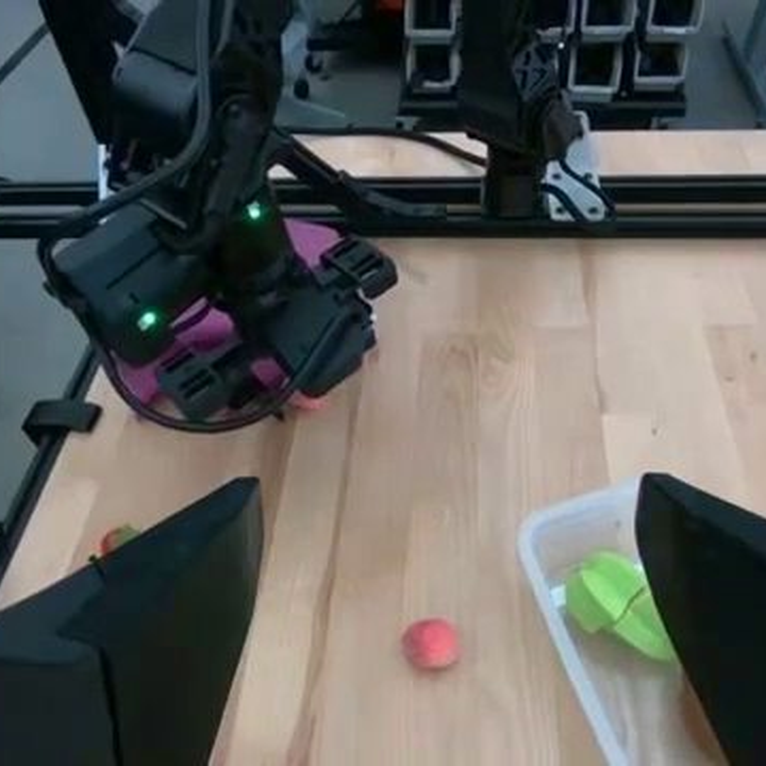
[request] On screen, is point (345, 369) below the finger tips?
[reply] no
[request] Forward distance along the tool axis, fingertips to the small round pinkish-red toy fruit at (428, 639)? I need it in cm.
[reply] 23.3 cm
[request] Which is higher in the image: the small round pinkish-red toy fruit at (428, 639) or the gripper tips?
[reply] the gripper tips
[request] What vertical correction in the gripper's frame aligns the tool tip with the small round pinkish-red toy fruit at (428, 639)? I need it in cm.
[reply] 22.7 cm down
